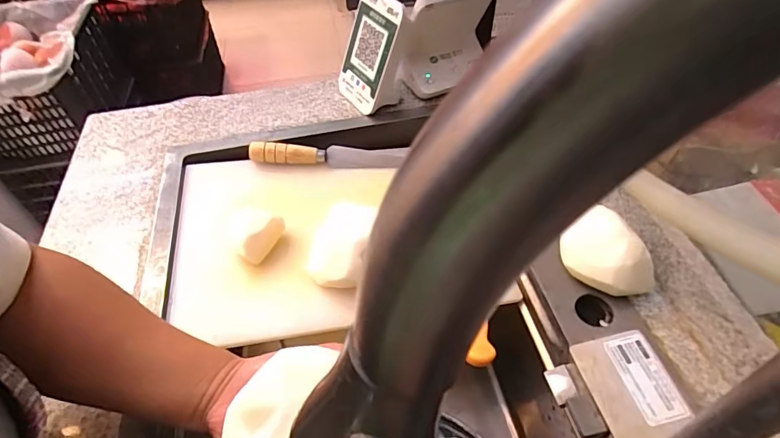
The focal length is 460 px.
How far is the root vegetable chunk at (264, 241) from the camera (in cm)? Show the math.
Edge pixels: (282, 218), (244, 260)
Physical size: about 6.2 cm
Size in the image = sqrt((282 - 244)^2 + (260 - 218)^2) = 57 px
Distance from the camera = focal length * physical size / size in the image = 460 * 6.2 / 57 = 50.0 cm
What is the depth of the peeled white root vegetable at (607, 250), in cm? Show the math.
Edge pixels: (580, 217), (649, 292)
Physical size: about 9.7 cm
Size in the image = sqrt((649 - 580)^2 + (292 - 217)^2) = 102 px
Distance from the camera = focal length * physical size / size in the image = 460 * 9.7 / 102 = 43.7 cm
